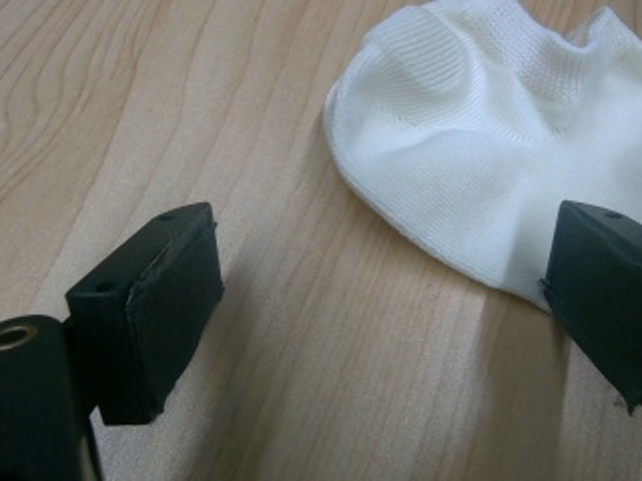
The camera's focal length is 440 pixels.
Q: what depth is the spot at <596, 261> at
Answer in millimeters.
A: 69 mm.
Q: What is the range offset of the spot at <450, 321> behind the spot at <147, 373> in millimeters?
A: 34 mm.
Q: Report the depth value at the white sock near <532, 141>. Answer in millimeters.
A: 99 mm.
Q: Work out whether the spot at <277, 125> or the spot at <201, 321> is the more distant one.
A: The spot at <277, 125>.
Q: Give the depth of the spot at <556, 163> relative to the camera. Answer in millimeters.
A: 97 mm.
Q: Checking: how far is the spot at <269, 209> from my camera right now in millimeters?
A: 112 mm.
